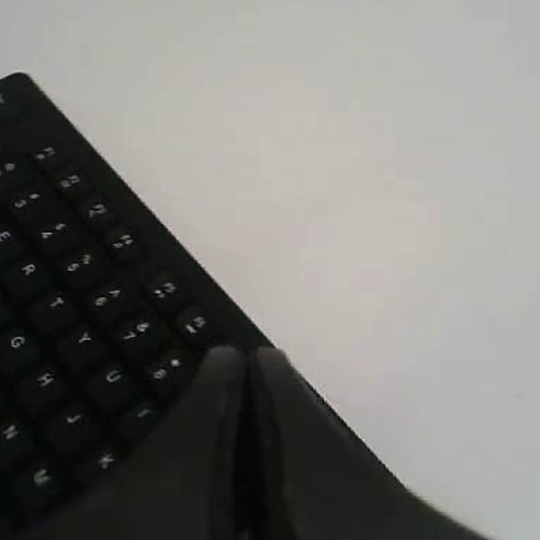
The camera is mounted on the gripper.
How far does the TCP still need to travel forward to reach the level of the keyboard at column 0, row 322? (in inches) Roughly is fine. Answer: approximately 5 in
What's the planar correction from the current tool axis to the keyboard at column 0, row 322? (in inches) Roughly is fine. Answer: 3 in left / 2 in down
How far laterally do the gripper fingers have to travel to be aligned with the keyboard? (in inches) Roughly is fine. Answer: 3 in left
